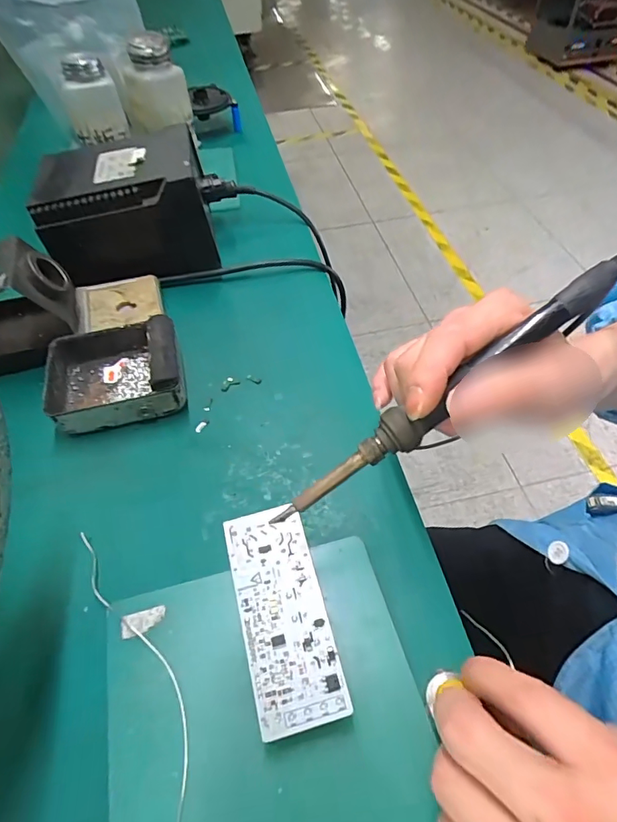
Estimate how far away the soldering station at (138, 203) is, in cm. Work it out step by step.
Opposite edges: (27, 210), (203, 175)
Physical size ≈ 16.7 cm
Size in pixels = √((203 − 27)² + (210 − 175)²) = 179 px
Focal length ≈ 470 px
Distance = focal length × physical size / size in pixels = 470 × 16.7 / 179 = 43.8 cm
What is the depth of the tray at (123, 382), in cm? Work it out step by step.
Opposite edges: (43, 393), (182, 362)
Physical size ≈ 10.5 cm
Size in pixels = √((182 − 43)² + (393 − 362)²) = 142 px
Distance = focal length × physical size / size in pixels = 470 × 10.5 / 142 = 34.8 cm
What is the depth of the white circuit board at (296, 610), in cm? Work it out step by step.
Opposite edges: (254, 513), (309, 731)
Physical size ≈ 11.3 cm
Size in pixels = √((309 − 254)² + (731 − 513)²) = 225 px
Distance = focal length × physical size / size in pixels = 470 × 11.3 / 225 = 23.6 cm
